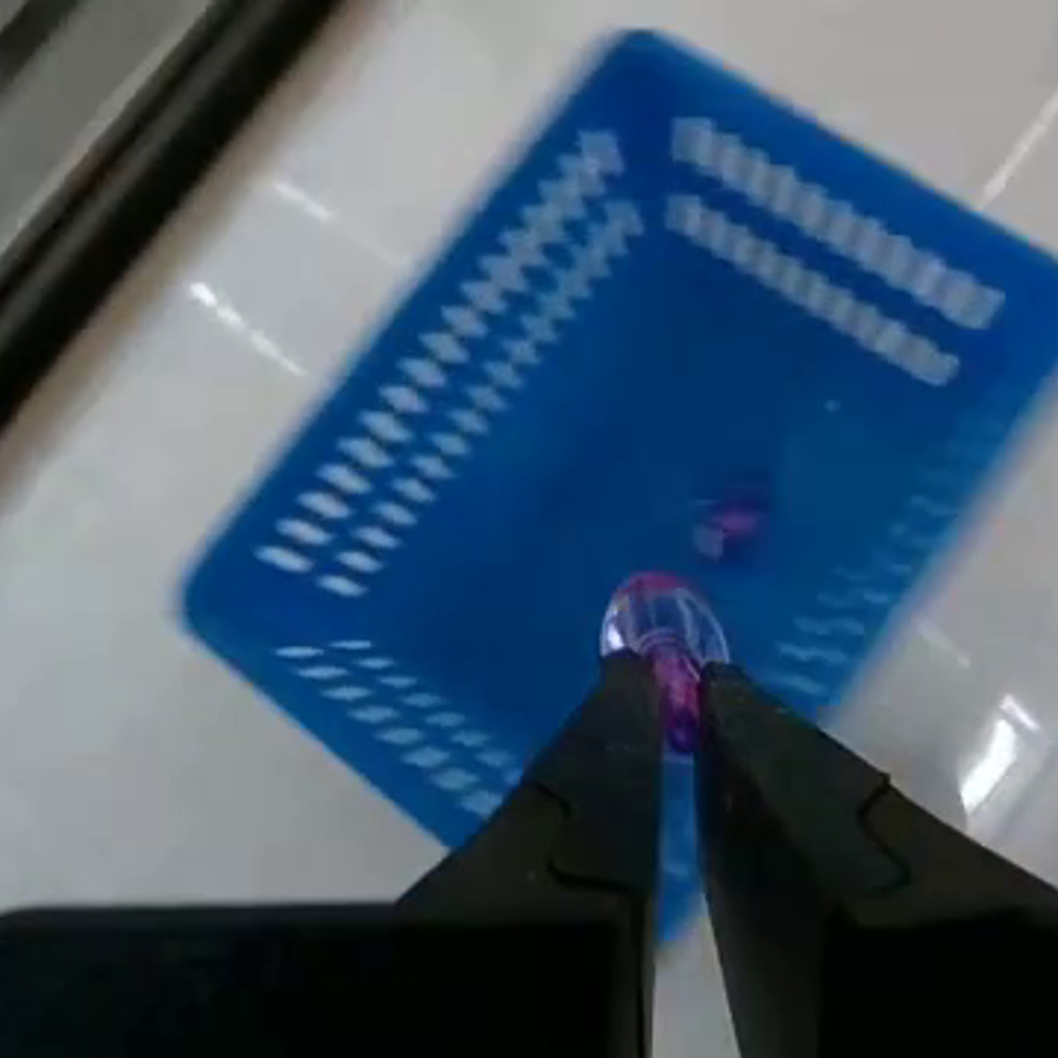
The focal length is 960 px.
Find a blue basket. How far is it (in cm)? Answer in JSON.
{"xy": [495, 412], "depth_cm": 23.6}
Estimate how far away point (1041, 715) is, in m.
0.215
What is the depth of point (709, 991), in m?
0.213
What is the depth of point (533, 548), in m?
0.234
